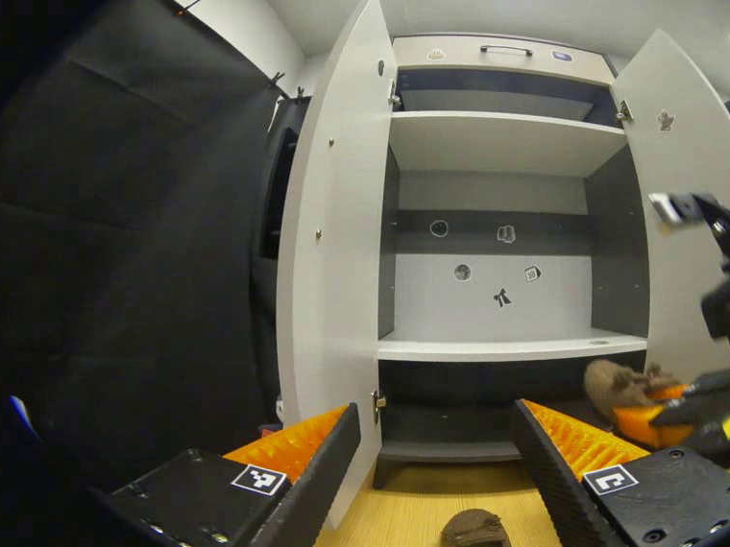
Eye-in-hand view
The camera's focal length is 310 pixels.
1. How far is the spot at pixel x=331, y=128 from the spot at pixel x=301, y=89 (cm)?
About 128.8 cm.
2. How far is the spot at pixel x=391, y=295 from the spot at pixel x=416, y=159 (cm)?
About 37.6 cm.
3. How far is the spot at pixel x=487, y=41 from the spot at pixel x=439, y=153 (cm)?
About 39.9 cm.
4. How far away does the spot at pixel x=331, y=128 sit from the point where this was shot (cm)?
About 29.6 cm.
5. In this picture, how far from the camera is the spot at pixel x=439, y=153 (cm)?
About 64.7 cm.
6. For this image, is the spot at pixel x=301, y=89 less than 290 cm away from the camera? Reply YES or NO.
YES.
7. How far off is the spot at pixel x=391, y=295 from whoever took this picture (cm)?
About 70.2 cm.
8. What depth does the camera see the spot at pixel x=416, y=159 at (cm)?
About 69.8 cm.
